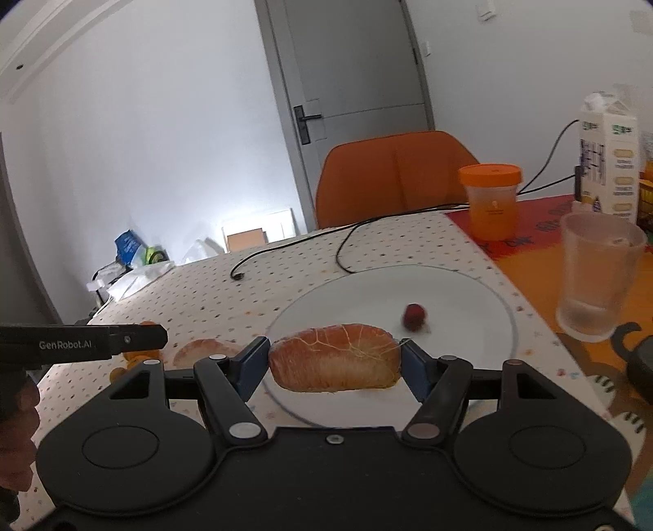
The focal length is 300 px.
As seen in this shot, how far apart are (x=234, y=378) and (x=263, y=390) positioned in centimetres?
17.6

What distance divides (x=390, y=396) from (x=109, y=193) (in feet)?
7.561

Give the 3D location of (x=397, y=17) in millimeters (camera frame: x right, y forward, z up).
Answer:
(377, 1346, 1526)

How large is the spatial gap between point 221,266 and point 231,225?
4.525 ft

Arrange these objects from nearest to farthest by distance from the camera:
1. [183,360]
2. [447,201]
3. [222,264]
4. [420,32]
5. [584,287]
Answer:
1. [584,287]
2. [183,360]
3. [222,264]
4. [447,201]
5. [420,32]

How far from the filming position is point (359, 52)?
4.758 ft

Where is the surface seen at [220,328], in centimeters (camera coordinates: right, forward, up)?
(-14.5, 36.2, -7.4)

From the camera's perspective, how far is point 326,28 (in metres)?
1.377

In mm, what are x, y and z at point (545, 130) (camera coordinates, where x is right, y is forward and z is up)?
(665, 720, 439)

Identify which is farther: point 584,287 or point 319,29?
point 319,29

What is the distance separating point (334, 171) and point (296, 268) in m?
0.398

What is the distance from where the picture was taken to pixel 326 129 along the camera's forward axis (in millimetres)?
1640

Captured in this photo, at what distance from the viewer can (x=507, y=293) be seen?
0.290 meters

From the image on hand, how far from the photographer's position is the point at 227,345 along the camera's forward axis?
310mm

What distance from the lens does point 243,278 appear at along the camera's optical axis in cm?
49.1

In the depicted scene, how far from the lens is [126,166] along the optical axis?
1.628 metres

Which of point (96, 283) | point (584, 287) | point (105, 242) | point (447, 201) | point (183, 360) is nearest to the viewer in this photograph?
point (584, 287)

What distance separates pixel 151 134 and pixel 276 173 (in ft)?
2.957

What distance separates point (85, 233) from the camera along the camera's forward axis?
1780 mm

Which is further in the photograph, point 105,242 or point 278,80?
point 105,242

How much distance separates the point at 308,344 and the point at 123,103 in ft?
7.341

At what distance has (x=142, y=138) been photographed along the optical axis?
1.567 metres

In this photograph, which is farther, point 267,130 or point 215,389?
point 267,130
